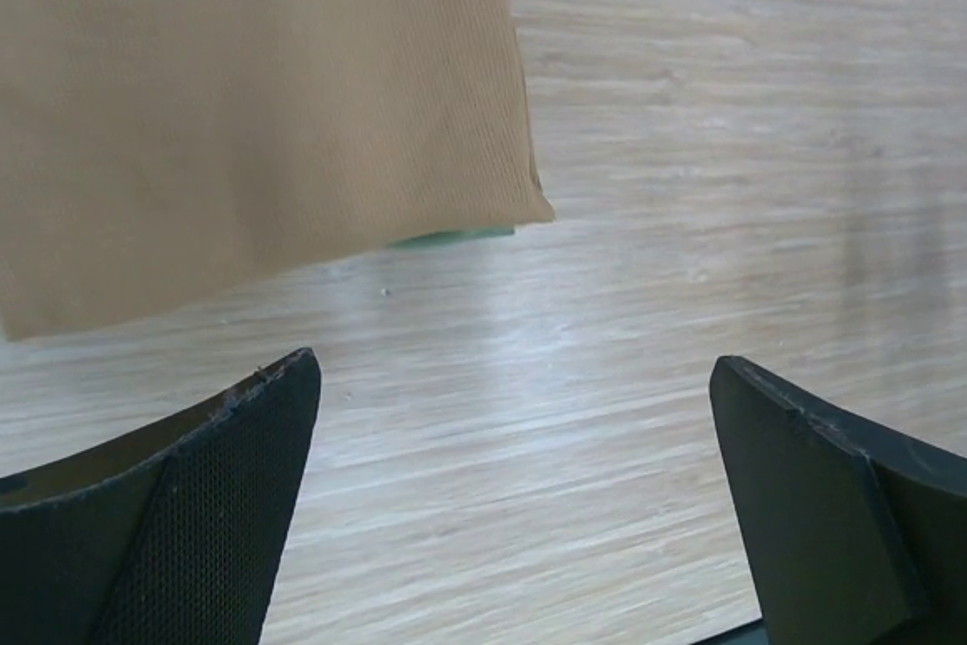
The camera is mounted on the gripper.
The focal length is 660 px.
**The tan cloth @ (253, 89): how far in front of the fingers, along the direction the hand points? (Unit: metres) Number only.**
0.093

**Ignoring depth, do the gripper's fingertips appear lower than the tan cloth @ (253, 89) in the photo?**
yes

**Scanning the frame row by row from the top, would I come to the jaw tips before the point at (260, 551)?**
yes

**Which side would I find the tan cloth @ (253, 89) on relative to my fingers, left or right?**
left

